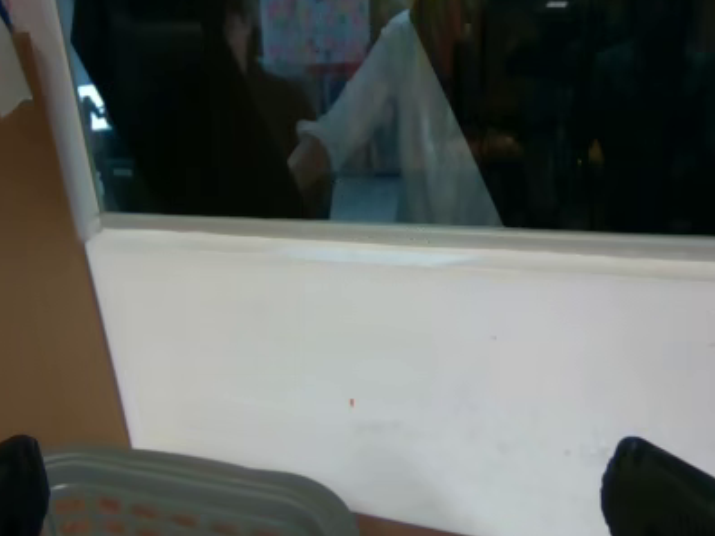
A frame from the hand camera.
pixel column 459, row 253 further from lens than pixel column 71, row 239
(A) Yes
(B) No
B

What is the depth value of pixel column 394, row 195?
(A) 64.8 cm
(B) 20.2 cm
(C) 11.3 cm
(D) 36.2 cm
A

So how far away from us is pixel column 484, row 396 in this picture?
(A) 112.5 cm
(B) 65.0 cm
(C) 37.6 cm
(D) 194.6 cm
B

Pixel column 374, row 67 is how far from the camera?
(A) 60.4 cm
(B) 38.2 cm
A

How far off is pixel column 345, row 78 from whoever took this picture?
(A) 41.7 cm
(B) 28.2 cm
(C) 61.6 cm
C

